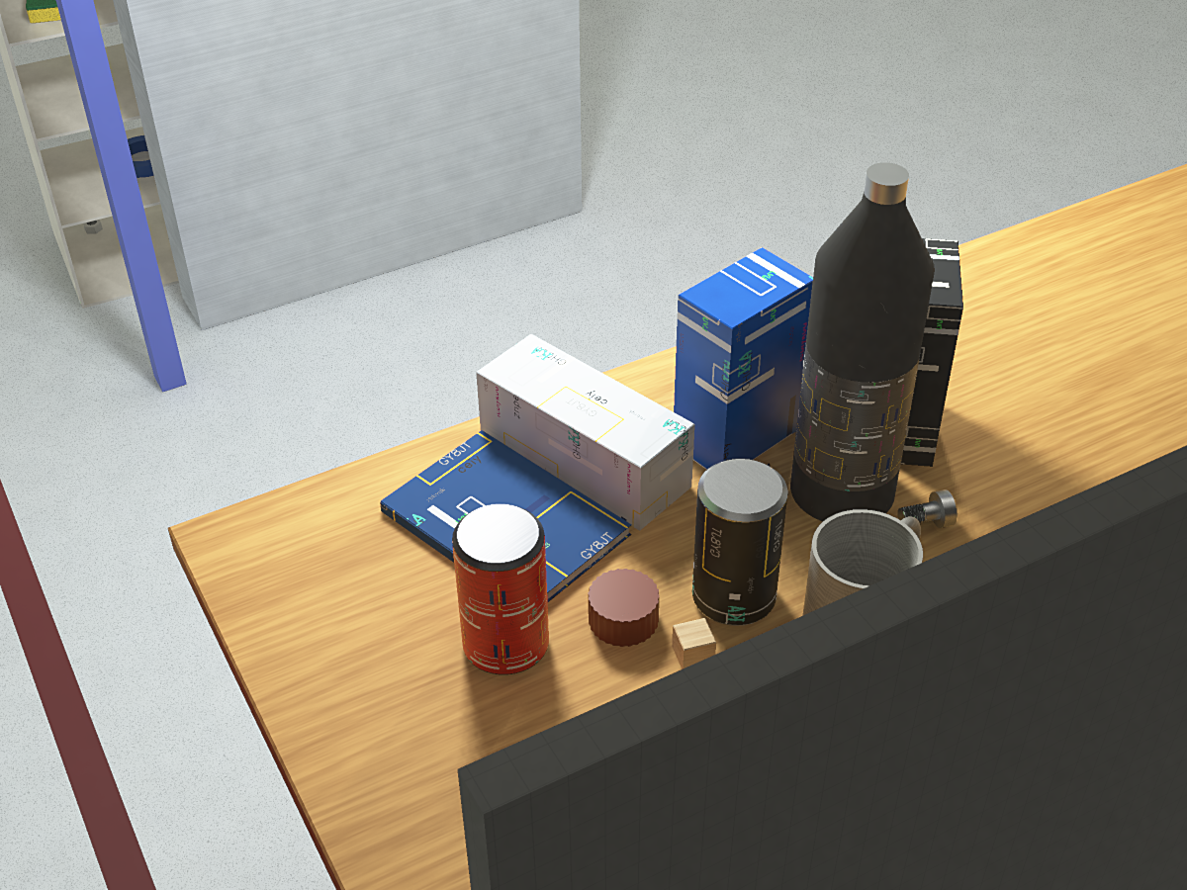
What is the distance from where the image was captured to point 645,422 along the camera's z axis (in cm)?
125.0

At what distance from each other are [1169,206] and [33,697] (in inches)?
65.89

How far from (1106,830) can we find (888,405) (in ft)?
1.49

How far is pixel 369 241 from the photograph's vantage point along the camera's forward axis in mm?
2933

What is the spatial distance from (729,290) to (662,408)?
11.3 cm

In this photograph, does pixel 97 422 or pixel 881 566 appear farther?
pixel 97 422

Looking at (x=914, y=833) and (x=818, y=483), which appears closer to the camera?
(x=914, y=833)

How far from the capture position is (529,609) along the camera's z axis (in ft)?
3.63

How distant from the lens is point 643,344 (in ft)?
9.29

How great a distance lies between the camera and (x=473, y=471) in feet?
4.25

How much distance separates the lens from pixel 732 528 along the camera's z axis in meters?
1.11

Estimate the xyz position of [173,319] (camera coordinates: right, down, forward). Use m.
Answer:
(-0.794, -0.237, 2.896)

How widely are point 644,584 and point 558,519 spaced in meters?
0.11

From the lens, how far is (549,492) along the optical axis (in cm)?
127.7

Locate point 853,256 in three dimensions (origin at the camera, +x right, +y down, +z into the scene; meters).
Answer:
(0.187, -0.136, 1.105)

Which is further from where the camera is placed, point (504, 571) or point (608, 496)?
point (608, 496)

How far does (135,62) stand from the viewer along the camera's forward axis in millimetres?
2541
